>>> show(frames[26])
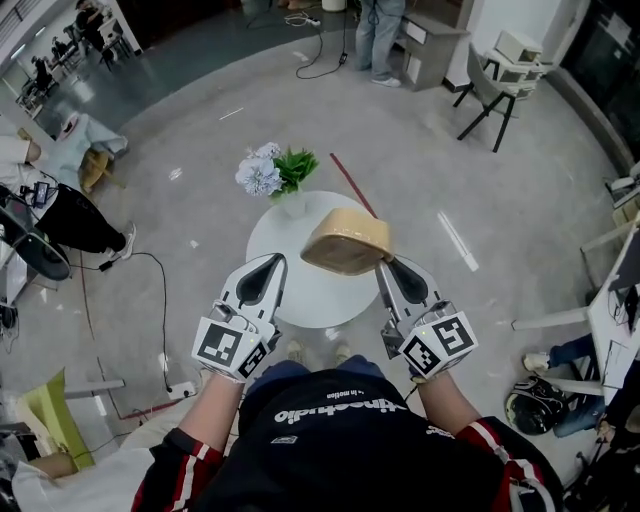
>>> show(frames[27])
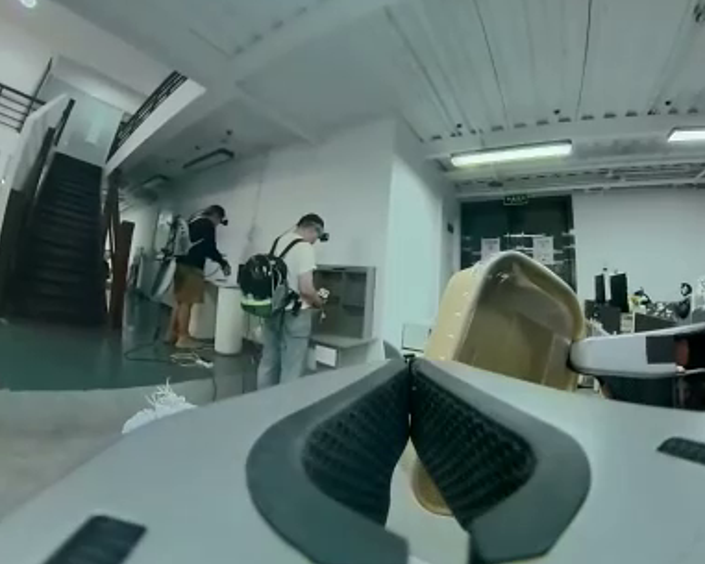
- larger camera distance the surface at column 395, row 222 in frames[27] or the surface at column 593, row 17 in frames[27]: surface at column 395, row 222 in frames[27]
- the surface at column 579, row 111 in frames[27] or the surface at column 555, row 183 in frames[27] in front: surface at column 579, row 111 in frames[27]
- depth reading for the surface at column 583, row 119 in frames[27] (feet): 7
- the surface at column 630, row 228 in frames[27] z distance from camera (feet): 10
